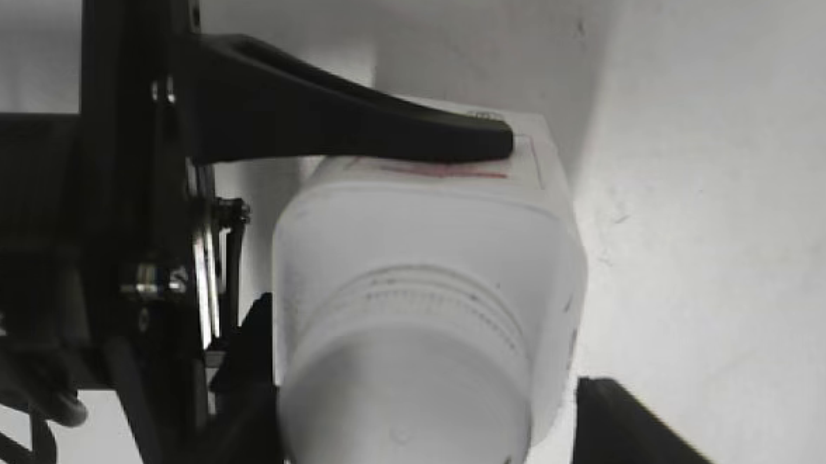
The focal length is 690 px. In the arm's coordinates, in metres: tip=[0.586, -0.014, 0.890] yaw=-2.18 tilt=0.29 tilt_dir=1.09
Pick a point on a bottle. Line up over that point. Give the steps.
Bottle: at (430, 279)
Where the gripper would land: (429, 432)
Offset right in the picture ≈ -0.001 m
Offset up in the picture ≈ 0.029 m
Picture right, in the arm's axes = (cos(yaw), sin(yaw)) = (cos(-2.18), sin(-2.18)) = (-0.572, -0.820)
Picture up, in the arm's axes = (-sin(yaw), cos(yaw)) = (0.820, -0.572)
Move = offset right × picture right + offset up × picture up = -0.001 × (-0.572, -0.820) + 0.029 × (0.820, -0.572) = (0.024, -0.016) m
Goal = tip + move = (0.586, -0.014) + (0.024, -0.016) = (0.610, -0.030) m
Distance to move = √(0.024² + (-0.016)²) = 0.029 m
Lined up to begin with (within 0.02 m)? 0.029 ≥ 0.02, so no
